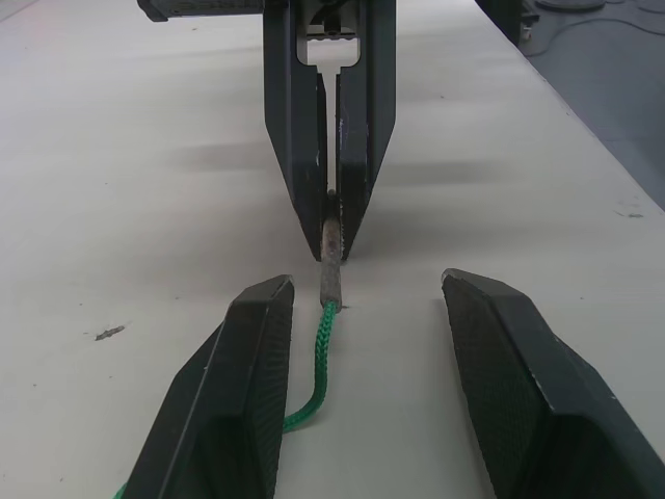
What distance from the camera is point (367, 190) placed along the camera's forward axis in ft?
0.345

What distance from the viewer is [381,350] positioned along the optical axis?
4.07 inches

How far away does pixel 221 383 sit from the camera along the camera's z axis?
6.0cm

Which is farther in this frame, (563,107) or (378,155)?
(563,107)

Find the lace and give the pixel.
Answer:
[319,366]

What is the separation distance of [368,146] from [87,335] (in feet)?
0.308

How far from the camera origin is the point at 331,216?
0.115 m

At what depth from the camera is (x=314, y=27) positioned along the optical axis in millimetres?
121

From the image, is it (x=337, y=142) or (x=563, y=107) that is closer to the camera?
(x=337, y=142)

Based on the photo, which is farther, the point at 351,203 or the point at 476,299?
the point at 351,203

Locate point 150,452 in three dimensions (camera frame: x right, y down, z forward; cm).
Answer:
(-2.5, 2.8, 5.5)

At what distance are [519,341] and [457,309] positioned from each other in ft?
0.069

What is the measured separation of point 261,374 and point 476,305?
4.0 centimetres

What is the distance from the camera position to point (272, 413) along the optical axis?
0.070 m

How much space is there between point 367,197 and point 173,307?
2.53 inches

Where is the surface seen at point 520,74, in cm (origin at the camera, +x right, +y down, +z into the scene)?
(9.9, -9.2, 21.3)

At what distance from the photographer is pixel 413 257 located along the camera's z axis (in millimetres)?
124

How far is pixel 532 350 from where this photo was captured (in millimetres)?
63
